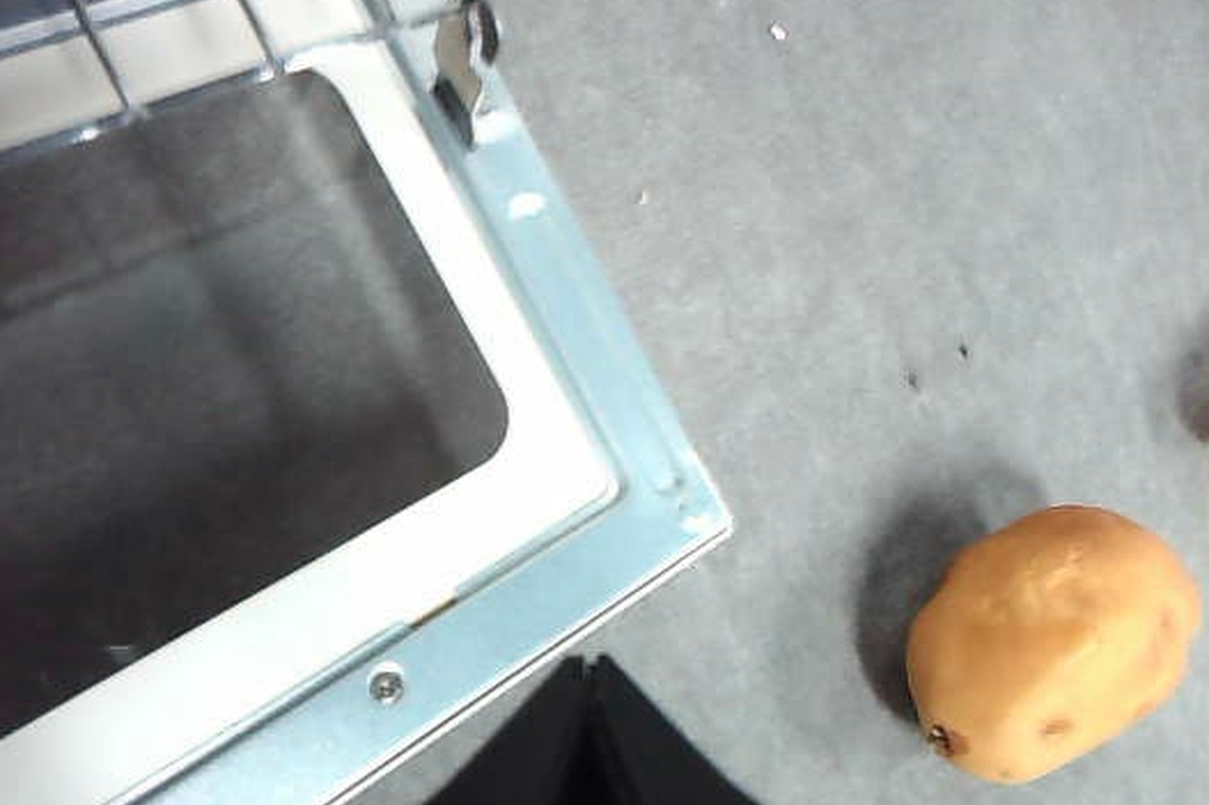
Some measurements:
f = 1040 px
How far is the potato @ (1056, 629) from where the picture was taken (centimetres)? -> The depth is 27.0 cm.
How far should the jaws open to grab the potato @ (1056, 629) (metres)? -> Around 0.084 m across.
